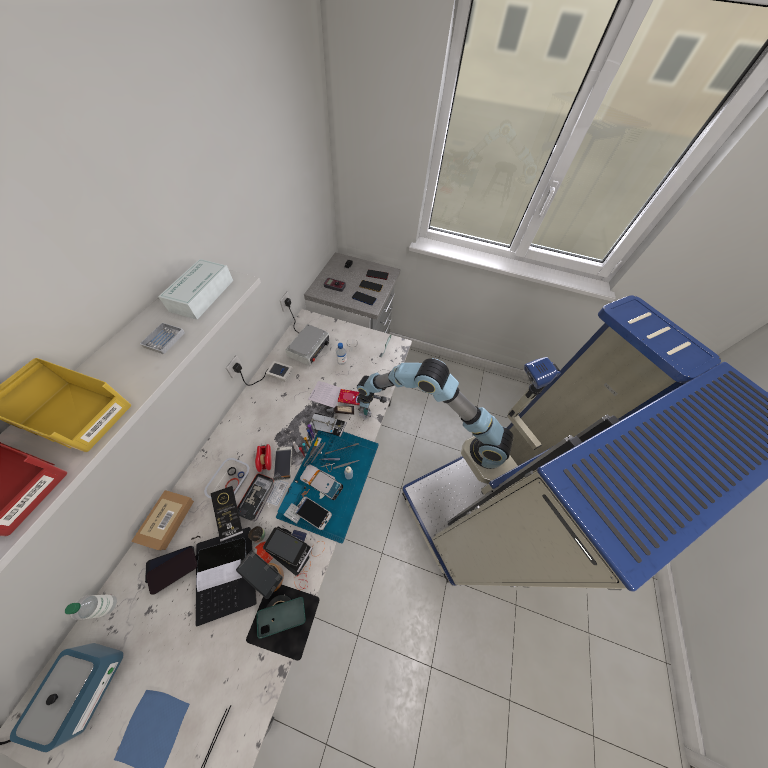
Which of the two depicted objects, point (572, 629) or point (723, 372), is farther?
point (572, 629)

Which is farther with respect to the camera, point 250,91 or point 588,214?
point 588,214

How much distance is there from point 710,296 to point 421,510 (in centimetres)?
205.2

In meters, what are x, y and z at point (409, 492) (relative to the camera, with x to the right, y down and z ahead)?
(0.161, 0.686, 1.893)

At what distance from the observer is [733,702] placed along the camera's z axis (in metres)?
1.347

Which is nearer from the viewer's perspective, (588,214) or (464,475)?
(464,475)

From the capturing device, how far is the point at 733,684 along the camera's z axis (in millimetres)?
1366

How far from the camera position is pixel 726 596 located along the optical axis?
149.3 centimetres

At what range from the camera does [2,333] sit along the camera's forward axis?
25.47 inches

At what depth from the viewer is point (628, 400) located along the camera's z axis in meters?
1.182

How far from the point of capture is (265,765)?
134.8cm

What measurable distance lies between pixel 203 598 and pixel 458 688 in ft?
4.503

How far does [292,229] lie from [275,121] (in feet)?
1.439

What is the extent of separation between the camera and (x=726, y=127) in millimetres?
1232

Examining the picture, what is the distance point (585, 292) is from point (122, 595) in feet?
8.645

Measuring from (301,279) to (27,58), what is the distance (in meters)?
1.274

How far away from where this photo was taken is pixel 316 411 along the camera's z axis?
150.9cm

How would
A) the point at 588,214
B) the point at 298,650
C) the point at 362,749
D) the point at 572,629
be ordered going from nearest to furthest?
the point at 298,650 < the point at 362,749 < the point at 572,629 < the point at 588,214

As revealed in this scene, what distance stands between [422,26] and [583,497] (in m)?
1.839

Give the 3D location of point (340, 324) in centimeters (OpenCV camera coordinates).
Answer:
(-26.9, -36.8, 185.0)

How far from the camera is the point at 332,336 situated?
5.880 ft

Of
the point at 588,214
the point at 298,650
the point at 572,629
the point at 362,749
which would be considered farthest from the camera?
the point at 588,214

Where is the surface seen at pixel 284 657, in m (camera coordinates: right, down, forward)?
(-0.332, 0.911, 0.997)
